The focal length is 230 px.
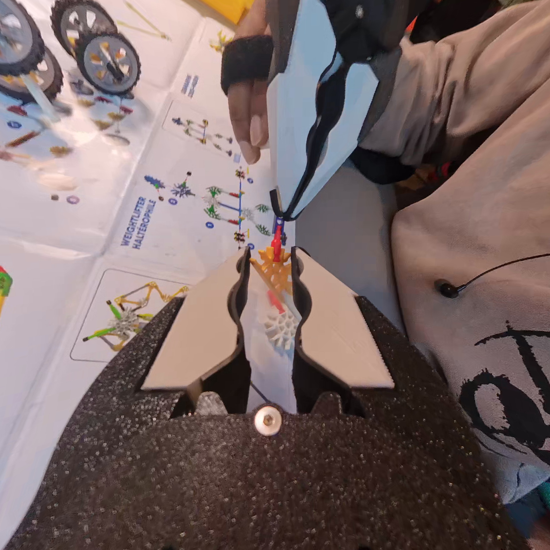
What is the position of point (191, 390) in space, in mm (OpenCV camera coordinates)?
(-23, 31, 62)

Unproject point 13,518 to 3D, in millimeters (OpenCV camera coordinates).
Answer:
(-107, 100, 95)

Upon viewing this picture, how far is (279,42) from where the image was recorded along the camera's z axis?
10.6 centimetres

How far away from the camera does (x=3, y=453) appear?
0.328ft

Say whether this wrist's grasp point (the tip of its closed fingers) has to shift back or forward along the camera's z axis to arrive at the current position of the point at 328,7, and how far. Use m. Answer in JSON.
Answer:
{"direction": "back", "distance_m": 0.032}

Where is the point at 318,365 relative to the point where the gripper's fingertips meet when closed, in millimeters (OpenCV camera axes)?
(13, 41, -84)

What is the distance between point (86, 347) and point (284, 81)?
172mm

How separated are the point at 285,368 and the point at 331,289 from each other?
0.10 metres

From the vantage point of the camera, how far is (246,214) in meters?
0.22

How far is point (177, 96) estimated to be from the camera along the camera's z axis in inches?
9.22

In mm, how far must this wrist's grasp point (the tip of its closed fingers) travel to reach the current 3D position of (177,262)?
73

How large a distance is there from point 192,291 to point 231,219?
120mm

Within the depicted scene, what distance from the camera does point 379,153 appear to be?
34.7 cm

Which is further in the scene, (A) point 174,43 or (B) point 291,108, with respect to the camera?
(A) point 174,43

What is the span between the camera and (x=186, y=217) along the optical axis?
187mm

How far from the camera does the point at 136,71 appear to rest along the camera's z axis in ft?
0.64

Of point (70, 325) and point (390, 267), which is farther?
point (390, 267)

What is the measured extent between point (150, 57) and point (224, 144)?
0.12m

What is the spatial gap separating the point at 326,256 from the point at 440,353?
13.7 cm

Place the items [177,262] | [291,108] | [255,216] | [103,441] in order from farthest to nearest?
[255,216] > [177,262] > [291,108] > [103,441]

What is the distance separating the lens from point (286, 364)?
17.5cm

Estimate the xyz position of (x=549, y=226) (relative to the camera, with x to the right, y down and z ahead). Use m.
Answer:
(0.217, -0.038, 0.182)

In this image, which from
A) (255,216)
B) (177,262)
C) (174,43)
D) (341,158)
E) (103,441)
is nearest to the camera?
(103,441)

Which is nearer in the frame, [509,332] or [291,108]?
[291,108]

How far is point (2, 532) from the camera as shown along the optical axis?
92 mm

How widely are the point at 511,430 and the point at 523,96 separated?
32.4 centimetres

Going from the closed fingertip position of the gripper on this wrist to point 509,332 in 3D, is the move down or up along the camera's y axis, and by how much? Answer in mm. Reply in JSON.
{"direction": "down", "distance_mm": 59}
